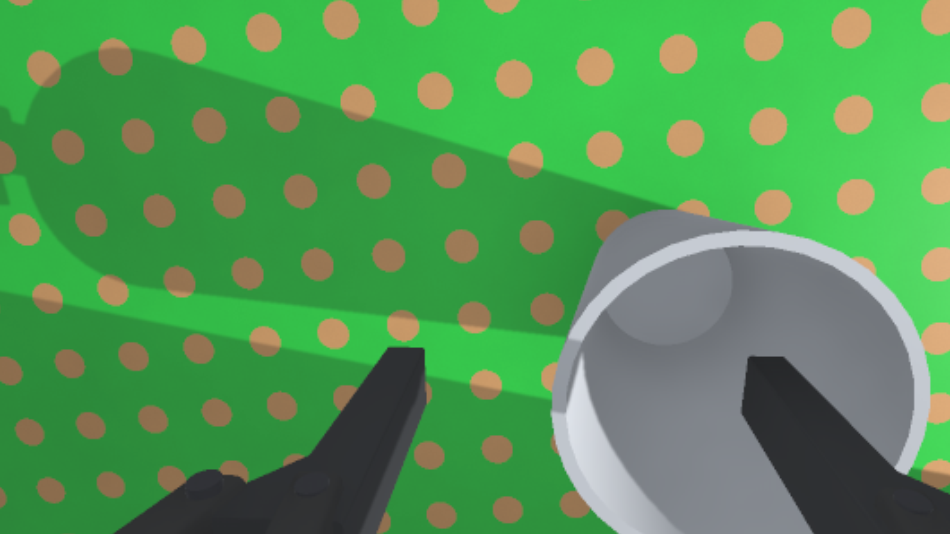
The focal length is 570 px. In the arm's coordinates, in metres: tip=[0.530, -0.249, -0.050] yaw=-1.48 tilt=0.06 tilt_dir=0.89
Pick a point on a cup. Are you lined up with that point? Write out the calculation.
Cup: pixel (687, 377)
Going straight down, the gripper lands at: (582, 345)
Error right in the image ≈ 0.036 m
Error up in the image ≈ -0.025 m
Image right, in the arm's axes = (cos(yaw), sin(yaw)) = (cos(-1.48), sin(-1.48)) = (0.091, -0.996)
Image up, in the arm's axes = (-sin(yaw), cos(yaw)) = (0.996, 0.091)
Move = error right × image right + error up × image up = 0.036 × (0.091, -0.996) + (-0.025) × (0.996, 0.091) = (-0.022, -0.038) m
Target = tip + move = (0.530, -0.249) + (-0.022, -0.038) = (0.508, -0.287) m
Length of the move = √((-0.022)² + (-0.038)²) = 0.044 m
Lined up (within 0.02 m)? 0.044 ≥ 0.02, so no
